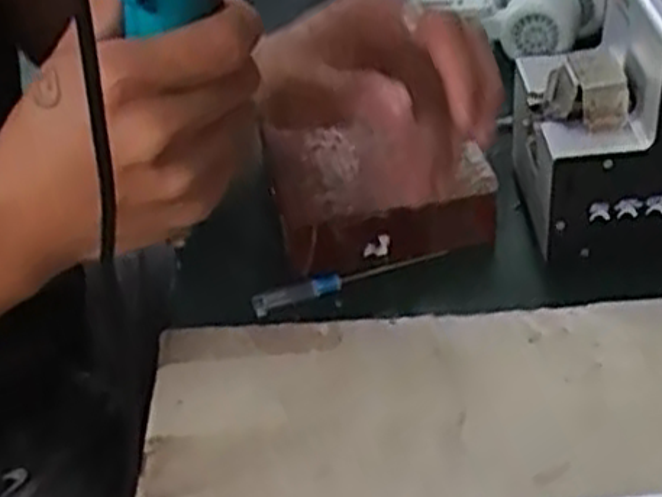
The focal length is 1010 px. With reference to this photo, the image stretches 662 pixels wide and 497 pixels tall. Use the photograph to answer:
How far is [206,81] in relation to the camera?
405mm

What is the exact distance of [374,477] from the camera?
18.89 inches

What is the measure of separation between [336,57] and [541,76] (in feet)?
0.517

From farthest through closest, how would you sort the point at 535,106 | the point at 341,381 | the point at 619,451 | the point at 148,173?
the point at 535,106 → the point at 341,381 → the point at 619,451 → the point at 148,173

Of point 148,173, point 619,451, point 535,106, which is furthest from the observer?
point 535,106

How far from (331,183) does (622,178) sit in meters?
0.168

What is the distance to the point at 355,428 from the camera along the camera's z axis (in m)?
0.506

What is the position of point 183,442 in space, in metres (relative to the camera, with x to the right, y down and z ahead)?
(-0.075, 0.099, 0.512)

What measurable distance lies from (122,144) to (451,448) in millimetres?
223

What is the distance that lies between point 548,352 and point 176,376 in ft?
0.670

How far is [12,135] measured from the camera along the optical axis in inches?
16.45

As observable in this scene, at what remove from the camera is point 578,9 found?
0.771 meters

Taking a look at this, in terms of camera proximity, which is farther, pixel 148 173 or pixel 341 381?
pixel 341 381

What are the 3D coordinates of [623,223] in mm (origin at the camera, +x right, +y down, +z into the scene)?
(167, -14, 572)

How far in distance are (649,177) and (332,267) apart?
18.9cm

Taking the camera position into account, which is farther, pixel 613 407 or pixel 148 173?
pixel 613 407

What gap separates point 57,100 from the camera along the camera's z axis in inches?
15.99

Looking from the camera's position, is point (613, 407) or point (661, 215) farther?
point (661, 215)

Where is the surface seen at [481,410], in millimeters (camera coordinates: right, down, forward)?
(79, 85, 519)

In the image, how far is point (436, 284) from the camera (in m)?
0.596

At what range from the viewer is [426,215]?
1.986ft

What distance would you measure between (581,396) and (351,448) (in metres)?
0.123

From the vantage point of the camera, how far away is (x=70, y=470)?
0.695 m
